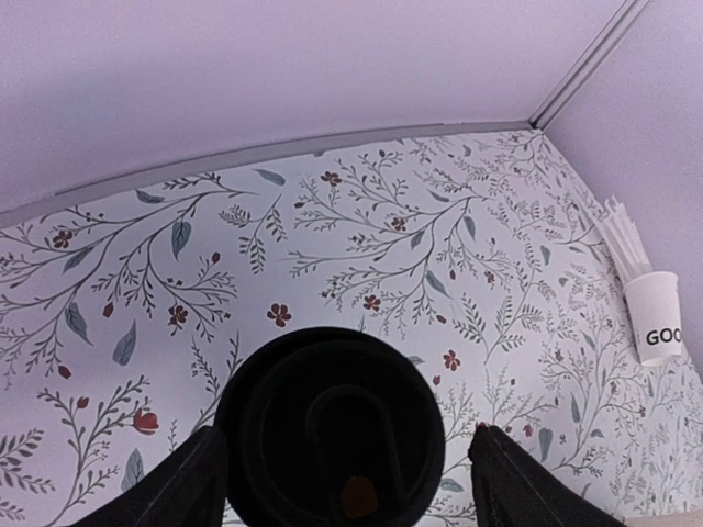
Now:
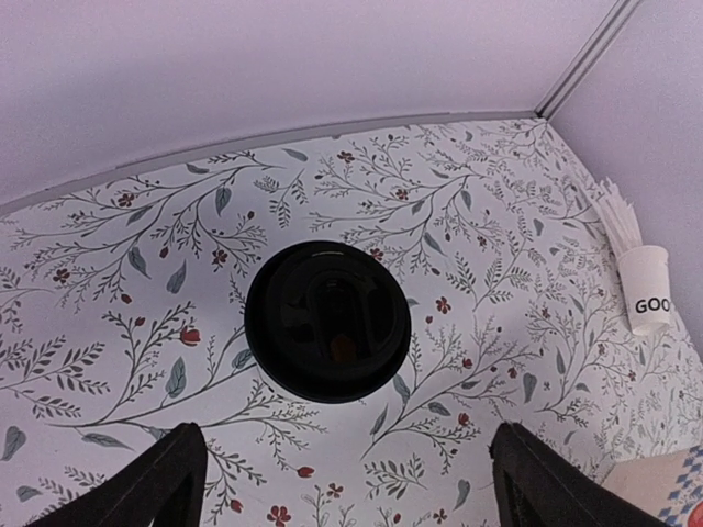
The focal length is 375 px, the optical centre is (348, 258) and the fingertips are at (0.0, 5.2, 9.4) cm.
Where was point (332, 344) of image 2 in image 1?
[343, 493]
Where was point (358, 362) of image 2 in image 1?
[380, 511]
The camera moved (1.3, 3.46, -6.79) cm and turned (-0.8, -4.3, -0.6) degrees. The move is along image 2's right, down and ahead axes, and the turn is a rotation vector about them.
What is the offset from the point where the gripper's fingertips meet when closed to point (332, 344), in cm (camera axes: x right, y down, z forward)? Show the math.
In image 1: (343, 493)
Lens distortion: too large to triangulate
Depth by eye ≈ 17.5 cm
Right of the camera = (x - centre x) × depth / focal length = (332 - 348) × 17.5 / 375 = -0.7 cm
Down from the camera = (y - centre y) × depth / focal length = (344 - 258) × 17.5 / 375 = 4.0 cm
Offset = (right, down, depth) - fingertips = (-0.7, 4.0, 17.5) - (0.0, 5.2, 9.4) = (-0.7, -1.2, 8.1) cm
Would closing now pinch that exact spot? no
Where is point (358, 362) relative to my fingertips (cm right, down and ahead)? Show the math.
In image 1: (380, 511)
Lens distortion: too large to triangulate
Depth by eye ≈ 17.6 cm
Right of the camera = (x - centre x) × depth / focal length = (358 - 348) × 17.6 / 375 = 0.5 cm
Down from the camera = (y - centre y) × depth / focal length = (362 - 258) × 17.6 / 375 = 4.9 cm
Offset = (right, down, depth) - fingertips = (0.5, 4.9, 17.6) - (0.0, 5.2, 9.4) = (0.5, -0.3, 8.2) cm
Would closing now pinch that exact spot? no
